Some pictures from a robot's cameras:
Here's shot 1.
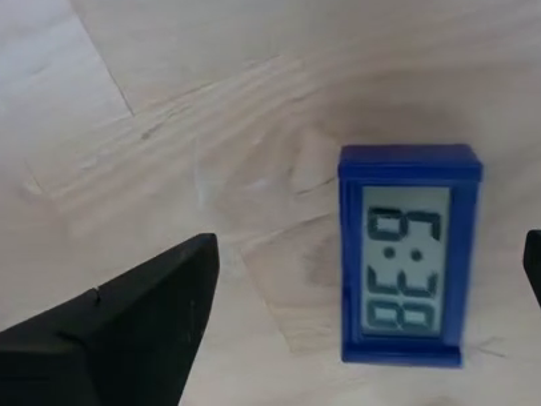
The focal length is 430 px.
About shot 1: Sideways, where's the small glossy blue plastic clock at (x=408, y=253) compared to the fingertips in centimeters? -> 1.2 cm to the right
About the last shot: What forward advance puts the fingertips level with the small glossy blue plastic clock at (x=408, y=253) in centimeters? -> around 1.1 cm
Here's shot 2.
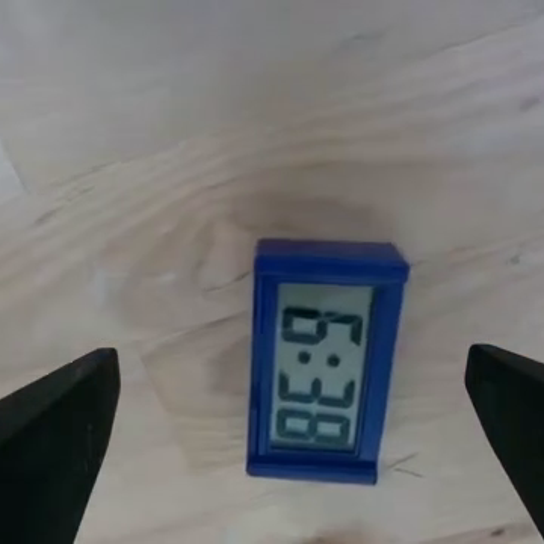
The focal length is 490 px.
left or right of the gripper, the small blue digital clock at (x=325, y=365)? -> right
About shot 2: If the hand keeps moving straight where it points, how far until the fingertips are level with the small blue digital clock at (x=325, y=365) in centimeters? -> around 1.8 cm
